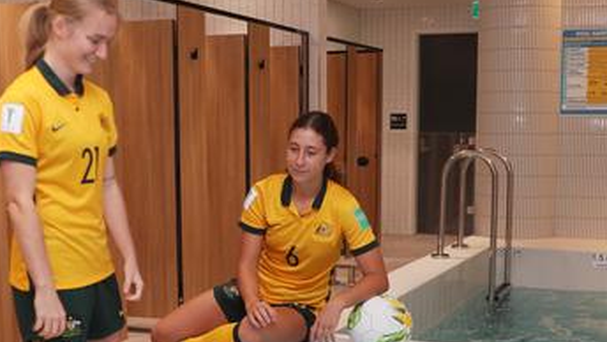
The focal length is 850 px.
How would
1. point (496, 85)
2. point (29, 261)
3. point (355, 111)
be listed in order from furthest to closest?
point (355, 111), point (496, 85), point (29, 261)

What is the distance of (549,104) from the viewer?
6.19 meters

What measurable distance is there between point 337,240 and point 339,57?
575cm

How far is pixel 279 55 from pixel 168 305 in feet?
7.88

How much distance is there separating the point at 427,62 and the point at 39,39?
844cm

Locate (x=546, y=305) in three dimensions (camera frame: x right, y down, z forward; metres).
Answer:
(1.47, 0.82, 5.26)

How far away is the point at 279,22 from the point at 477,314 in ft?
10.1

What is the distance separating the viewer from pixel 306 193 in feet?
9.04

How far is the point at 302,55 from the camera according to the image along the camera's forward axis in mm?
6765

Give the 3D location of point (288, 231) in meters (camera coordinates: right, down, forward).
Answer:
(-0.05, 0.20, 2.75)

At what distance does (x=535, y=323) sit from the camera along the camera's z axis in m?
4.88

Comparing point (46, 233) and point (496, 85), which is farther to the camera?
point (496, 85)

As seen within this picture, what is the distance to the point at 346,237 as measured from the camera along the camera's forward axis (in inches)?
110

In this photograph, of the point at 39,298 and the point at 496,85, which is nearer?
the point at 39,298

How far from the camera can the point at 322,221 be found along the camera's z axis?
273cm

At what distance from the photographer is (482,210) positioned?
20.5 ft

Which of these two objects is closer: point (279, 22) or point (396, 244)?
point (279, 22)

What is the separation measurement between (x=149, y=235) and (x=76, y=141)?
3.06 metres

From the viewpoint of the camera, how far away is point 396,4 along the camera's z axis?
395 inches

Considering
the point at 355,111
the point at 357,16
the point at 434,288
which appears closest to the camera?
the point at 434,288

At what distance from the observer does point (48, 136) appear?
1.94m

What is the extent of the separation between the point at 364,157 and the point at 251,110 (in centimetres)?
281

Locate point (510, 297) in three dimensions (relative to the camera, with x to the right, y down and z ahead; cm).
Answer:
(130, 80, 545)
